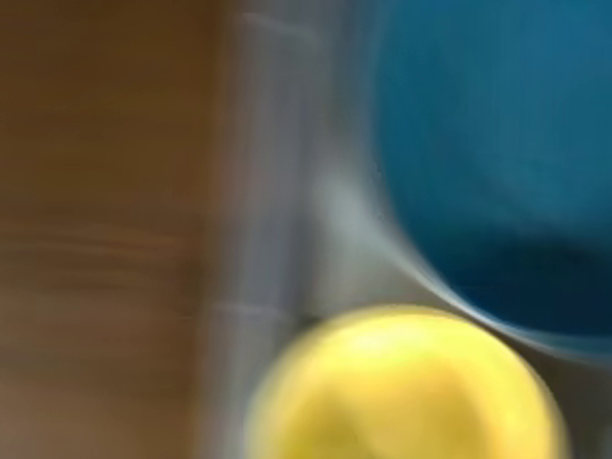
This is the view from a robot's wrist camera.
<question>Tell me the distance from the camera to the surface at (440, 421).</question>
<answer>I'd estimate 34.7 centimeters.</answer>
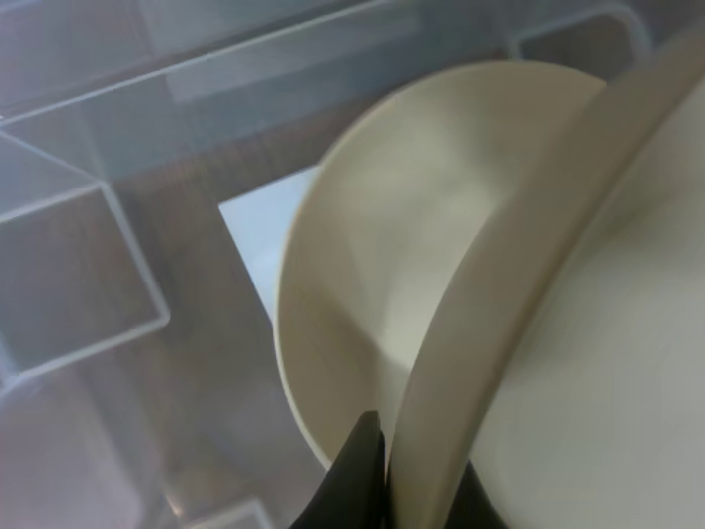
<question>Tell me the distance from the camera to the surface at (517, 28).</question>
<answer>I'd estimate 24.3 centimeters.</answer>
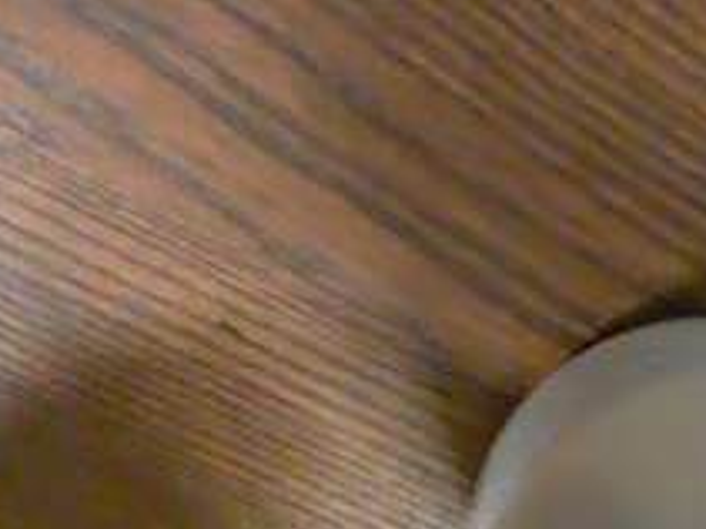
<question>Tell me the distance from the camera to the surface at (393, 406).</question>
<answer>I'd estimate 14.7 centimeters.</answer>
